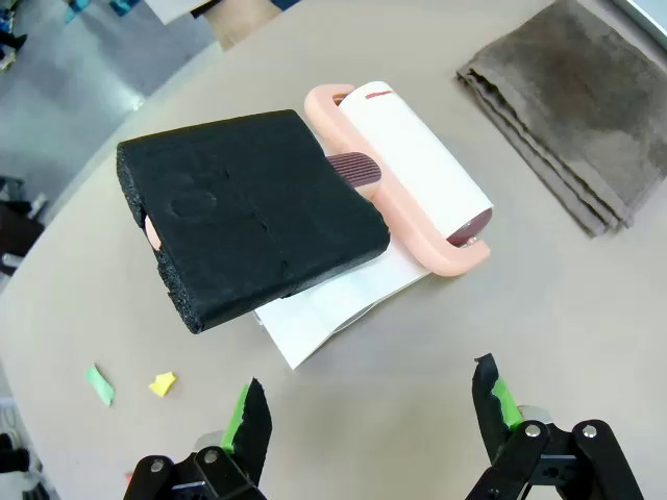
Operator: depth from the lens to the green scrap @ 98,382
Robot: 26.7 centimetres
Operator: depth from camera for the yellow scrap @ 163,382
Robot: 25.5 centimetres
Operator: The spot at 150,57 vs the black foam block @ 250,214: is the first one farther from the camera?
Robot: yes
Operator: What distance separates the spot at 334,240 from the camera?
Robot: 13.5 centimetres
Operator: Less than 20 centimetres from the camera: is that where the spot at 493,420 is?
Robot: yes
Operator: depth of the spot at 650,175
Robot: 20.7 centimetres
